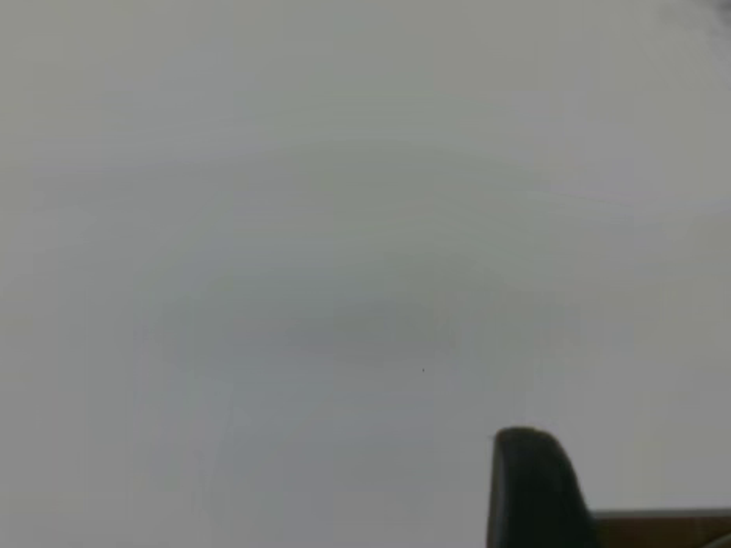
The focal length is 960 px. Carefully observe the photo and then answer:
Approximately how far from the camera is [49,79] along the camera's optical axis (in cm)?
58.4

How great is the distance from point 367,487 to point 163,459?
104mm

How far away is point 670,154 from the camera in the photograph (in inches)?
21.98

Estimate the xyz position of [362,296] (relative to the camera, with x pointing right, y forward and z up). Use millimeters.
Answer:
(-2, 520, -12)

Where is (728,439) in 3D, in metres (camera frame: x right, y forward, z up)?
(0.181, 0.486, -0.083)

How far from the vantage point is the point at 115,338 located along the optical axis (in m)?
0.511

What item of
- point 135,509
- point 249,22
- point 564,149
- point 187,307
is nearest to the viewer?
point 135,509

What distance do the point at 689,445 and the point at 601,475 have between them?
47 millimetres

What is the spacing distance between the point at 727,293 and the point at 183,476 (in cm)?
30.1

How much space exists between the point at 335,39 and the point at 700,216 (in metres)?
0.240

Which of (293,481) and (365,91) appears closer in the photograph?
(293,481)

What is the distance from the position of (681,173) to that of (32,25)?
1.323ft

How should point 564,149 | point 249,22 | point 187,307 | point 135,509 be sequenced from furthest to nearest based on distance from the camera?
point 249,22, point 564,149, point 187,307, point 135,509

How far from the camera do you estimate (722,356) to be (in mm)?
505

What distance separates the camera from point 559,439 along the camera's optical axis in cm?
48.5

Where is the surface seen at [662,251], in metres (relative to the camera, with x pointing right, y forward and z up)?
(0.163, 0.531, 0.012)

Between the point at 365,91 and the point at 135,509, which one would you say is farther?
the point at 365,91

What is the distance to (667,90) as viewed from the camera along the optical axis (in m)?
0.577

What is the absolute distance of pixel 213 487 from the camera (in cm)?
47.6

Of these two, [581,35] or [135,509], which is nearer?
[135,509]

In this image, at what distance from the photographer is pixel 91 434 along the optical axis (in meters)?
0.488

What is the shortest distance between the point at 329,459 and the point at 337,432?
0.56 inches

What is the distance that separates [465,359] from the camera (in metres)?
0.504
